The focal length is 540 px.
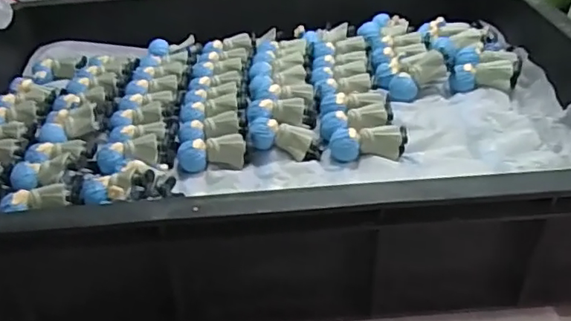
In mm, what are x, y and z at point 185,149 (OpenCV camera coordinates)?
(-84, -9, 452)

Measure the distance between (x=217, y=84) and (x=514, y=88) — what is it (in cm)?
29.7

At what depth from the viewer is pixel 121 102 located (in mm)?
520

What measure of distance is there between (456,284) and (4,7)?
0.451 meters

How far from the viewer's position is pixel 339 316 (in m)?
0.397

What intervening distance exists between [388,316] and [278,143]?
16.9cm

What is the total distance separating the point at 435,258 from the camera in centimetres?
37.8

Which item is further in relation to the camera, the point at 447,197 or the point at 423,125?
the point at 423,125

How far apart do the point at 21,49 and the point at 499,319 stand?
57.2cm

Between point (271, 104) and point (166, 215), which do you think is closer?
point (166, 215)

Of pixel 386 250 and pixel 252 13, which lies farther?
pixel 252 13

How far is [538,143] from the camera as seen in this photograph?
47.1cm

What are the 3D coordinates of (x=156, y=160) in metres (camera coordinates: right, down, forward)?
(-0.107, 0.000, 0.442)

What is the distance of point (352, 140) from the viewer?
452 mm

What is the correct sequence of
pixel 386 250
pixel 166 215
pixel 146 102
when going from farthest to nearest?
1. pixel 146 102
2. pixel 386 250
3. pixel 166 215

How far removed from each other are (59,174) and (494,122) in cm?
37.3

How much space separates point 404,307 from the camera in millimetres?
397

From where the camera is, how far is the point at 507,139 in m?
0.481

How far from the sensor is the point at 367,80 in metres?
0.528

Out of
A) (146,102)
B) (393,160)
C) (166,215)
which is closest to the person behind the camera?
(166,215)

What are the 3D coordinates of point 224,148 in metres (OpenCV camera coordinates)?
(-0.052, -0.010, 0.461)

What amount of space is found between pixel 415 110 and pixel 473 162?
0.273 feet

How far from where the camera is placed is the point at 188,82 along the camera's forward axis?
1.816 ft
